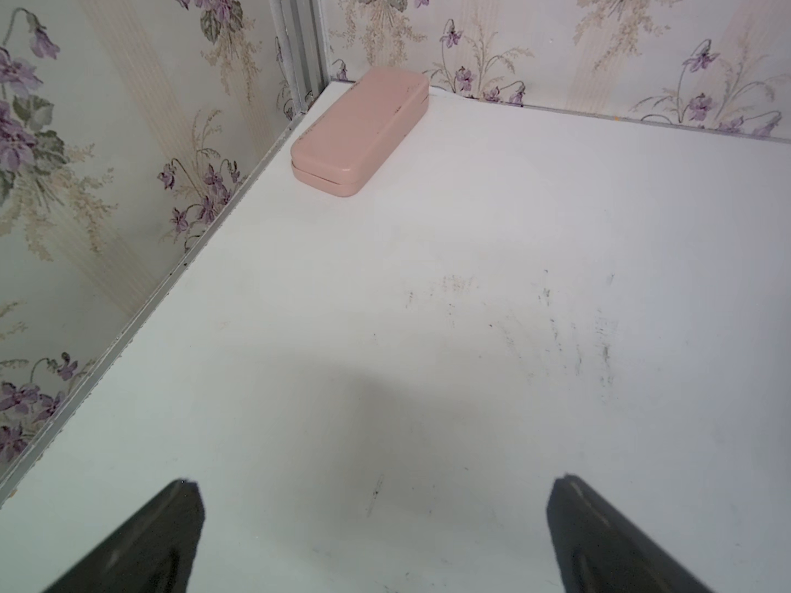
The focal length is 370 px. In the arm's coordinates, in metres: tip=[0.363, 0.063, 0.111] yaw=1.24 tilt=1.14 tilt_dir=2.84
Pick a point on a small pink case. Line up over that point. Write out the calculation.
Small pink case: at (358, 131)
Going straight down, the gripper lands at: (389, 542)
Gap right in the picture: about -0.018 m
Gap up in the picture: about 0.284 m
Picture right, in the arm's axes = (cos(yaw), sin(yaw)) = (cos(1.24), sin(1.24)) = (0.325, 0.946)
Picture up, in the arm's axes = (-sin(yaw), cos(yaw)) = (-0.946, 0.325)
Move = gap right * picture right + gap up * picture up = -0.018 * (0.325, 0.946) + 0.284 * (-0.946, 0.325) = (-0.275, 0.075) m
Goal = tip + move = (0.363, 0.063) + (-0.275, 0.075) = (0.088, 0.138) m
Length of the move = sqrt((-0.275)^2 + 0.075^2) = 0.285 m
Lined up to begin with (within 0.02 m)? 0.285 >= 0.02, so no
